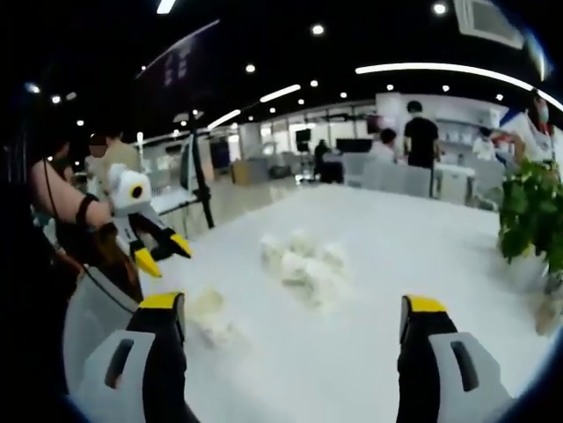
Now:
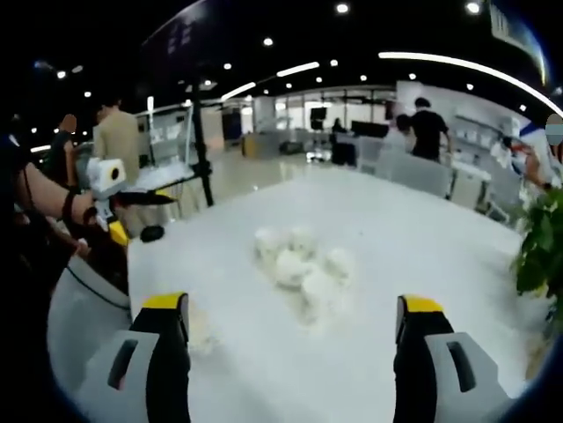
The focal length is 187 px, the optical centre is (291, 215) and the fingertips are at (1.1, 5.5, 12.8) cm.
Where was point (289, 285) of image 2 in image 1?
[294, 280]
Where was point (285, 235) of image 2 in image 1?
[287, 240]
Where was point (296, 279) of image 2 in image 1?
[300, 272]
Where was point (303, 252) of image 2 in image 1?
[303, 252]
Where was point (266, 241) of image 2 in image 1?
[271, 244]
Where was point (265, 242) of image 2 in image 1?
[270, 245]
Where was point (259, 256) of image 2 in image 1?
[265, 259]
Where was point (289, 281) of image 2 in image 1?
[294, 276]
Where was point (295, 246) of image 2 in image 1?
[296, 248]
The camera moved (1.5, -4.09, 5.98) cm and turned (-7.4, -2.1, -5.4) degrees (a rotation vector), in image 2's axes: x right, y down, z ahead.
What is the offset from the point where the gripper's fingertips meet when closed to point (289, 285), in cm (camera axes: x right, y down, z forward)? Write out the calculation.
In image 1: (294, 280)
Lens distortion: small
Without the rotation = (294, 280) rotated by (7.4, 2.1, 5.4) degrees = (296, 254)
Parallax in y = 254 − 285 = -31 px
Pixels from centre = 254 − 215 = 39 px
Depth = (focal length × move down − pixels from centre × move ahead) ÷ parallax = (187 × (-4.09) − 39 × 5.98) ÷ (-31) = (-764.83 − 233.22) ÷ (-31) = -998.05 ÷ (-31) = 32.2 cm
Right of the camera ≈ -0.4 cm
Down from the camera ≈ 12.6 cm
Offset = (right, down, depth) − fingertips = (-0.4, 12.6, 32.2) − (1.1, 5.5, 12.8) = (-1.5, 7.1, 19.4) cm
Would closing now pinch that exact spot? no
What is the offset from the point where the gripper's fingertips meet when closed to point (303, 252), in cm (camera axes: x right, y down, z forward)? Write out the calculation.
In image 1: (303, 252)
Lens distortion: small
Without the rotation = (303, 252) rotated by (7.4, 2.1, 5.4) degrees = (307, 229)
Parallax in y = 229 − 252 = -23 px
Pixels from centre = 229 − 215 = 14 px
Depth = (focal length × move down − pixels from centre × move ahead) ÷ parallax = (187 × (-4.09) − 14 × 5.98) ÷ (-23) = (-764.83 − 83.72) ÷ (-23) = -848.55 ÷ (-23) = 36.9 cm
Right of the camera ≈ 2.2 cm
Down from the camera ≈ 7.4 cm
Offset = (right, down, depth) − fingertips = (2.2, 7.4, 36.9) − (1.1, 5.5, 12.8) = (1.1, 1.9, 24.1) cm
Would closing now pinch that exact spot? no
